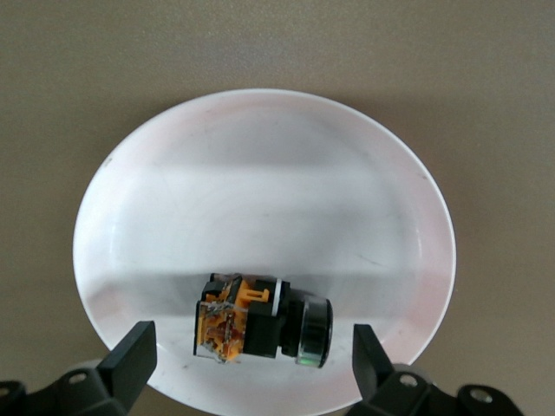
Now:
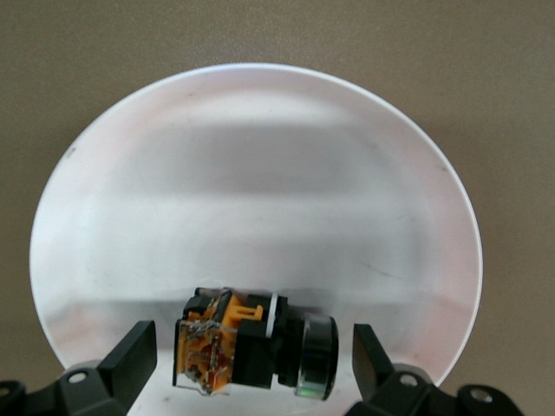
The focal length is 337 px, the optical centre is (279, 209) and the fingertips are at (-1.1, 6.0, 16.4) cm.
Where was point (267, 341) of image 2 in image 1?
[272, 319]
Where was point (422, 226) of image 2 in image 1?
[406, 223]
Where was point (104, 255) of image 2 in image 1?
[132, 245]
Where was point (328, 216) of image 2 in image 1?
[325, 213]
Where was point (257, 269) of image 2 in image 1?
[263, 257]
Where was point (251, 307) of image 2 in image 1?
[258, 290]
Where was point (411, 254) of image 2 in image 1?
[397, 246]
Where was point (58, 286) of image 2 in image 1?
[95, 272]
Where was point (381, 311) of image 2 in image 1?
[370, 294]
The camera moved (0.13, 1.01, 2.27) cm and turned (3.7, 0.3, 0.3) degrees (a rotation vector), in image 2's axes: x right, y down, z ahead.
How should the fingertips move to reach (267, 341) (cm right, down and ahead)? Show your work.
Match in image 1: (272, 319)
Lens distortion: small
Without the rotation = (272, 319) rotated by (-3.7, -0.3, -0.3) degrees = (271, 344)
Disparity in x = 271 - 267 = 4 px, too small to triangulate
Estimated depth ≈ 13.4 cm
Right of the camera = (x - centre x) × depth / focal length = (267 - 279) × 13.4 / 337 = -0.5 cm
Down from the camera = (y - centre y) × depth / focal length = (341 - 209) × 13.4 / 337 = 5.2 cm
Offset = (right, down, depth) - fingertips = (-0.5, 5.2, 13.4) - (-1.1, 6.0, 16.4) = (0.6, -0.8, -3.0) cm
Between the fingers? maybe
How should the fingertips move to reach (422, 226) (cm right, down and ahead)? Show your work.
Match in image 1: (406, 223)
Lens distortion: small
Without the rotation = (406, 223) rotated by (-3.7, -0.3, -0.3) degrees = (405, 244)
Disparity in y = 244 - 226 = 18 px
Pixels from centre = 244 - 209 = 35 px
Depth = (focal length × move down - pixels from centre × move ahead) / disparity = (337 × 1.01 - 35 × 2.27) / 18 = (340.37 - 79.45) / 18 = 260.92 / 18 = 14.5 cm
Right of the camera = (x - centre x) × depth / focal length = (422 - 279) × 14.5 / 337 = 6.2 cm
Down from the camera = (y - centre y) × depth / focal length = (226 - 209) × 14.5 / 337 = 0.7 cm
Offset = (right, down, depth) - fingertips = (6.2, 0.7, 14.5) - (-1.1, 6.0, 16.4) = (7.3, -5.3, -1.9) cm
Between the fingers? no
